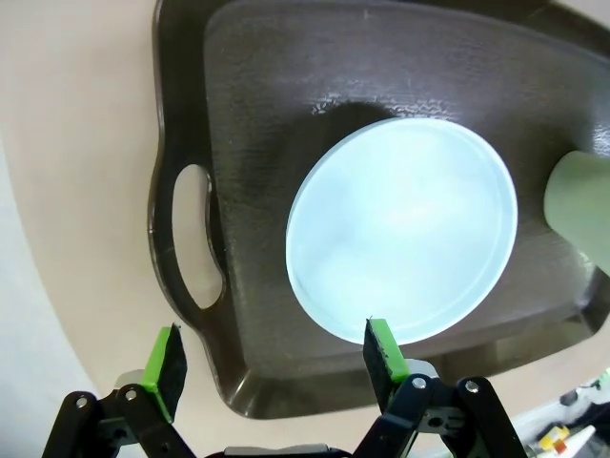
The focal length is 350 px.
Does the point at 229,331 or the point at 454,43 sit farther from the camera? the point at 229,331
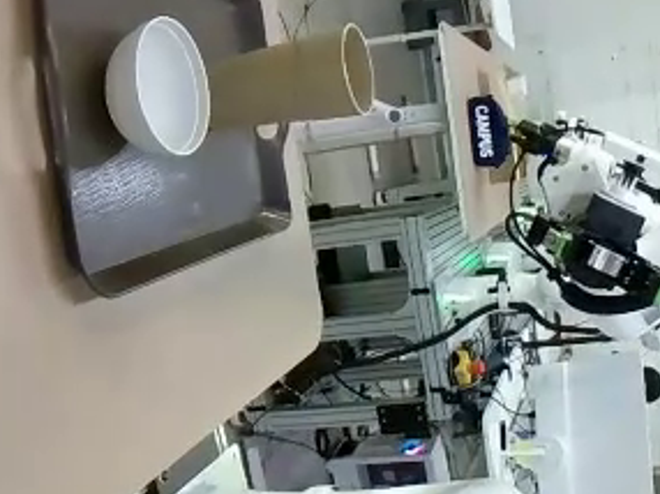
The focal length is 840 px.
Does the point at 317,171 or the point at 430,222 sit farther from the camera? the point at 317,171
